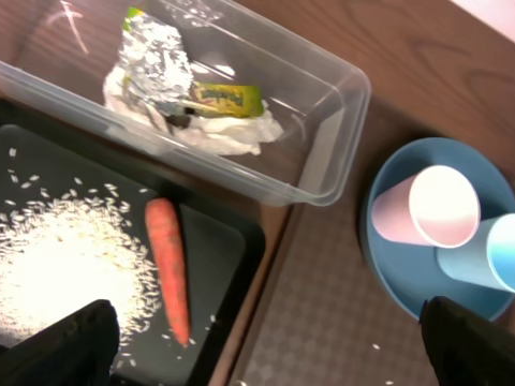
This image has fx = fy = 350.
Question: Which way should I push the small orange carrot seen at x=161, y=214 to get it farther from the light blue plastic cup seen at x=502, y=261: right or left, from the camera's view?
Answer: left

Question: Reading the objects left to right like words in a sentence, does the small orange carrot seen at x=161, y=214 come before or after the light blue plastic cup seen at x=502, y=261?
Answer: before

